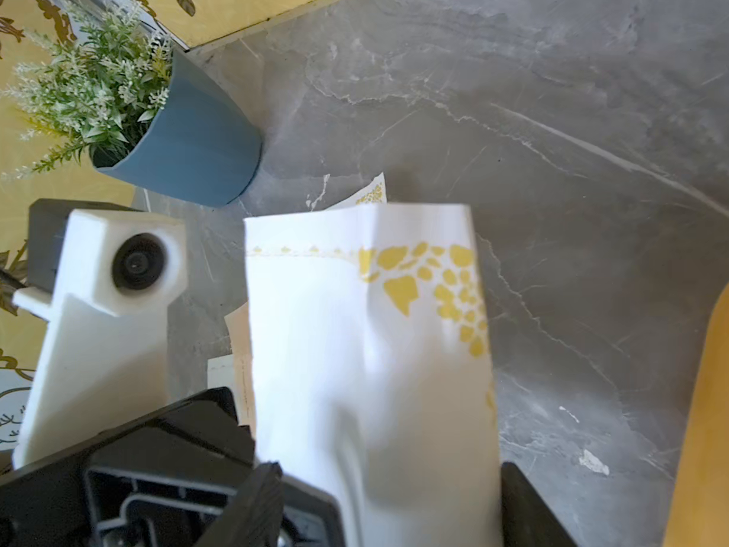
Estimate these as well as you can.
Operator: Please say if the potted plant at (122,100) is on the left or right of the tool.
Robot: left
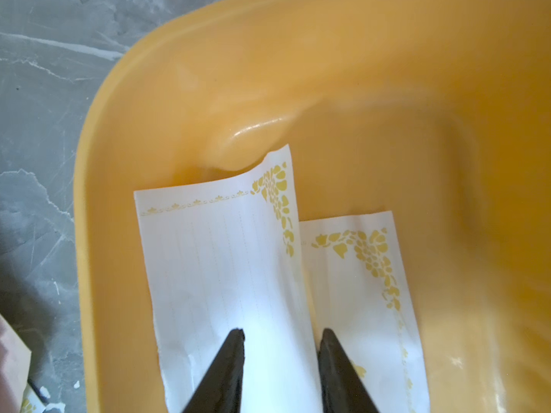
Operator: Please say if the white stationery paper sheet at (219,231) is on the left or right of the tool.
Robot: left
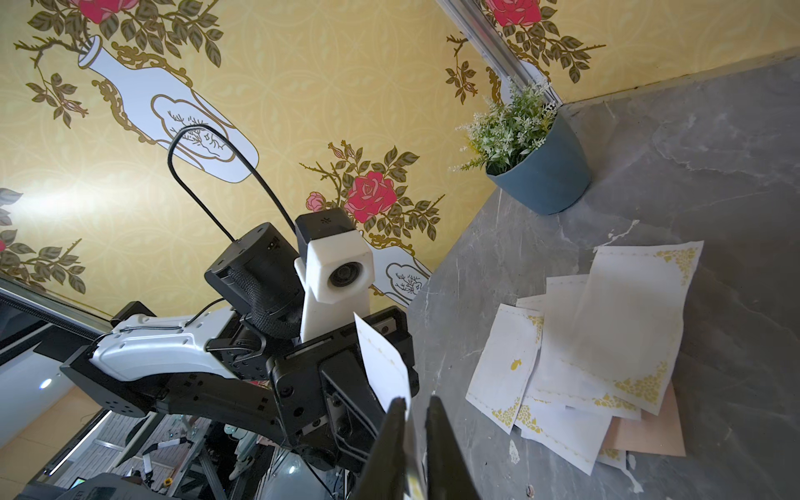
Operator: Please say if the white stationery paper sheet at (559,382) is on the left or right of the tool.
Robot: right
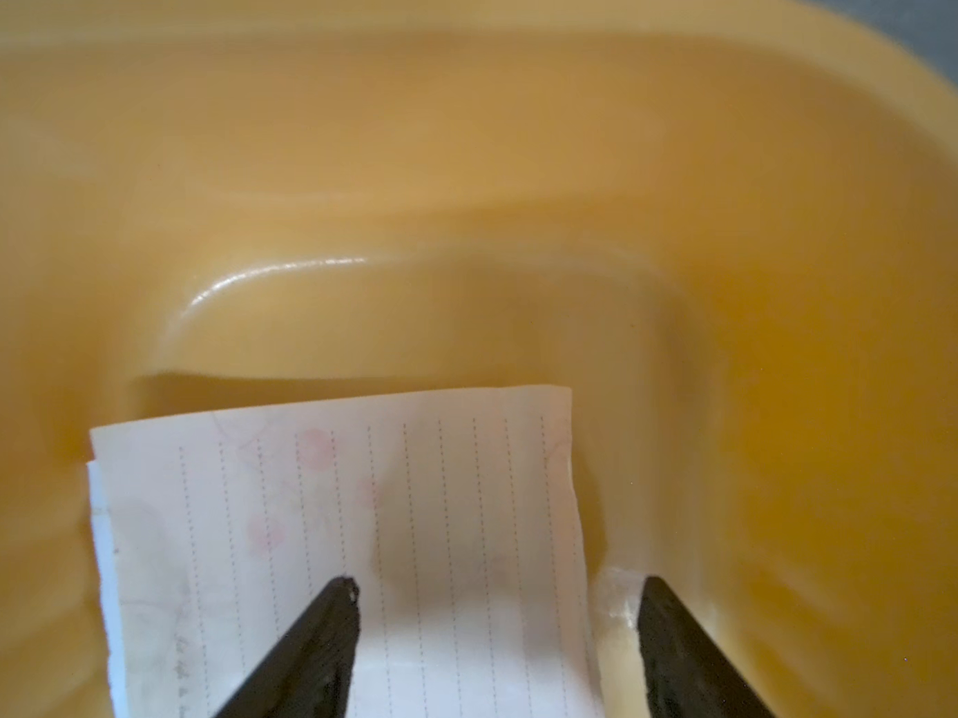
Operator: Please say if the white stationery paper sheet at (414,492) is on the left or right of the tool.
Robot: left
